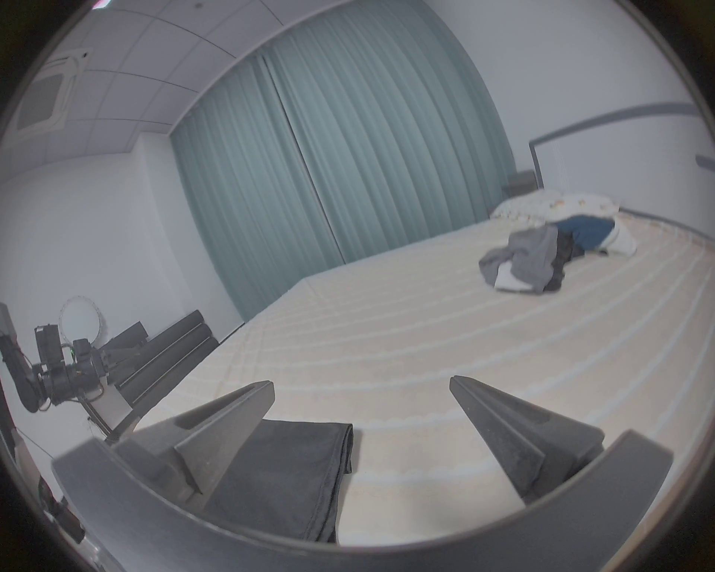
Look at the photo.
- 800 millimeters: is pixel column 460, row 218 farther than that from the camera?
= yes
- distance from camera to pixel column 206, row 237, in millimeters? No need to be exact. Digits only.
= 1961
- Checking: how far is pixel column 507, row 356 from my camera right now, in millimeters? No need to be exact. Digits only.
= 252
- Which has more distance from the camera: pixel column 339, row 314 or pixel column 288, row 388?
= pixel column 339, row 314
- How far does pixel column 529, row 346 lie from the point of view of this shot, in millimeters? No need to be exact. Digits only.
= 244
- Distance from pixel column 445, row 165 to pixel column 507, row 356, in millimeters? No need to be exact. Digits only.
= 1559
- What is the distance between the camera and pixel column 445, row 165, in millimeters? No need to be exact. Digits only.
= 1293
